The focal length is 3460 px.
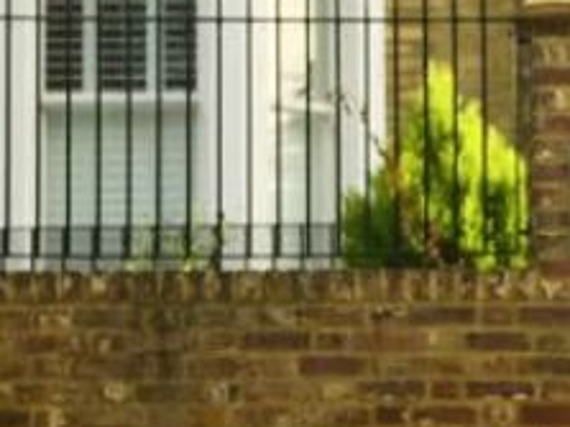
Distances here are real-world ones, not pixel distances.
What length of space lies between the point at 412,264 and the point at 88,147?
11.6 feet

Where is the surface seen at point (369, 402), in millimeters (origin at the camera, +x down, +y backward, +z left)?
(636, -11635, -284)

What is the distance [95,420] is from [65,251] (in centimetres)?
67

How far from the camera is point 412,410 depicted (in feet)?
38.2

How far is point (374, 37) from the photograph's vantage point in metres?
16.2

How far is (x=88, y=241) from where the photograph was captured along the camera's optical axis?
14.9 metres

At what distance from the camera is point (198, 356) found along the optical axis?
11638 mm

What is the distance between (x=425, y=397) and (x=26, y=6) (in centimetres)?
466

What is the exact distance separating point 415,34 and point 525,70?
13.6ft

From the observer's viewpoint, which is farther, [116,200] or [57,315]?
[116,200]

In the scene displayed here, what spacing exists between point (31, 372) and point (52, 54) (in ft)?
14.0

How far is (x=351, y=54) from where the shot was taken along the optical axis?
52.8 ft

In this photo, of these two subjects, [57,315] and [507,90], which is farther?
[507,90]

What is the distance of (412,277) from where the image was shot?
11.7 metres

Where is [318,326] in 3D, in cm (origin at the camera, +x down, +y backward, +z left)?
(38, -1165, -11)

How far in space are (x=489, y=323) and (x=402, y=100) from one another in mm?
4355

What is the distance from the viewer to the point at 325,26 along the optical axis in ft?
53.4

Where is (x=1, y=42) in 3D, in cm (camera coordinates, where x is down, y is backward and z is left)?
(-78, -1573, 128)

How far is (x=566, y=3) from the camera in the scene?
38.5ft

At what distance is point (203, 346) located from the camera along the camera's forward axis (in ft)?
38.2
